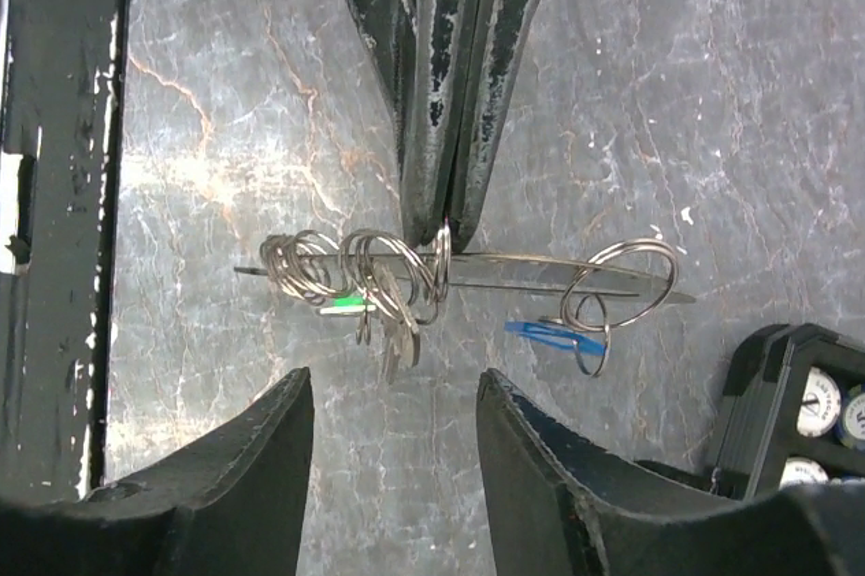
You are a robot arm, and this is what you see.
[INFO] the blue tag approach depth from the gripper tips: 13.6cm
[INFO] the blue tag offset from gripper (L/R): right: 9.0cm
